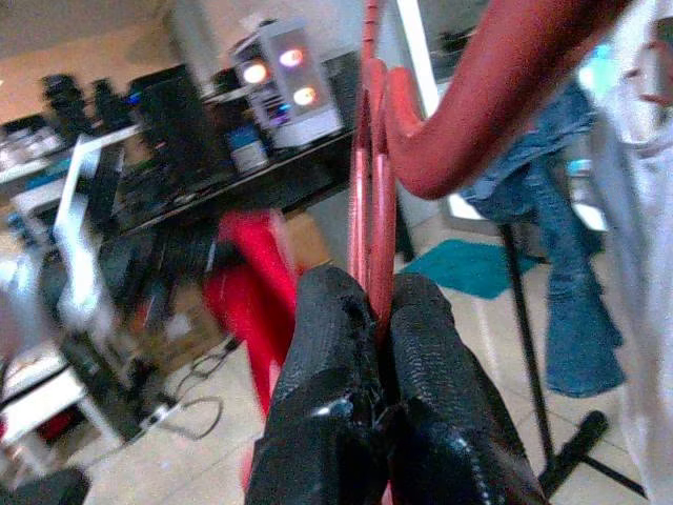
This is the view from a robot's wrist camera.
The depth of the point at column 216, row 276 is 26cm.
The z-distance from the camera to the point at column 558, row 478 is 88cm.
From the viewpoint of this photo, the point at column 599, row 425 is 95cm away.
